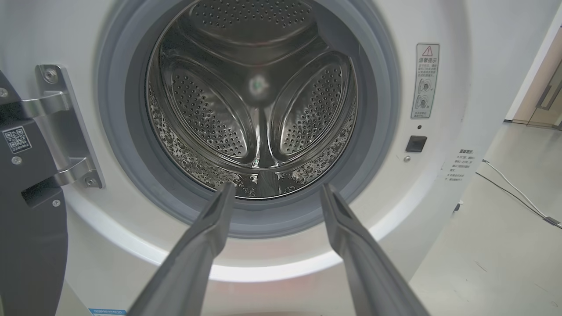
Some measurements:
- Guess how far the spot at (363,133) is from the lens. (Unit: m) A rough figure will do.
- 0.27 meters
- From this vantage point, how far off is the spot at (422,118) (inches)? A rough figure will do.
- 9 inches
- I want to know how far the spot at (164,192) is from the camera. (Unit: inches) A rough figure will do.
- 10 inches
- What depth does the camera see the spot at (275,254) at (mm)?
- 324 millimeters
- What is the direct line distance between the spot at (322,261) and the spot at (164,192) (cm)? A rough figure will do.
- 24 centimeters
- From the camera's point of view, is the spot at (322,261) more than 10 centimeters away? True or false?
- True
